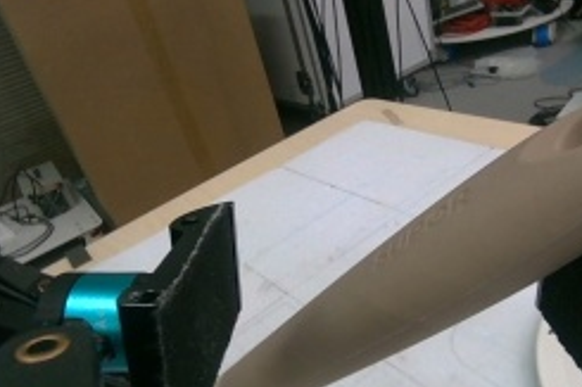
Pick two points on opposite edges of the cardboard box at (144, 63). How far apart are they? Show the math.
Real span ≈ 73.2 cm
Edge pixels: (54, 110), (246, 11)
Span in the image = √((246 − 54)² + (110 − 11)²) = 216 px
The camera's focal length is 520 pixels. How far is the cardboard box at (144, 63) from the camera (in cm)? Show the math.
Depth = focal length × real span / span in the image = 520 × 73.2 / 216 = 176.2 cm
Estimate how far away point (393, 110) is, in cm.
69.8
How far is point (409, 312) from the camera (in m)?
0.100
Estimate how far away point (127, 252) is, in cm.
50.5
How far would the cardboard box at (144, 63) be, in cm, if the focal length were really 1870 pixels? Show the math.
Depth = focal length × real span / span in the image = 1870 × 73.2 / 216 = 633.7 cm
